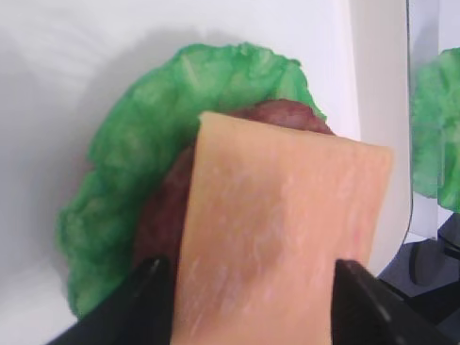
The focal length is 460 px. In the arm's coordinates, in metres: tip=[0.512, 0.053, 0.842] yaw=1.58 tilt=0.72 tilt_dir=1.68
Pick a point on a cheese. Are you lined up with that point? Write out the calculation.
Cheese: pixel (278, 248)
Where the gripper would land, going straight down: (228, 262)
Error right in the image ≈ 0.017 m
Error up in the image ≈ -0.001 m
Image right, in the arm's axes = (cos(yaw), sin(yaw)) = (cos(1.58), sin(1.58)) = (-0.009, 1.000)
Image up, in the arm's axes = (-sin(yaw), cos(yaw)) = (-1.000, -0.009)
Move = error right · image right + error up · image up = 0.017 · (-0.009, 1.000) + (-0.001) · (-1.000, -0.009) = (0.001, 0.017) m
Goal = tip + move = (0.512, 0.053) + (0.001, 0.017) = (0.513, 0.070) m
Length of the move = √(0.001² + 0.017²) = 0.017 m
Lined up (within 0.02 m)? 0.017 < 0.02, so yes
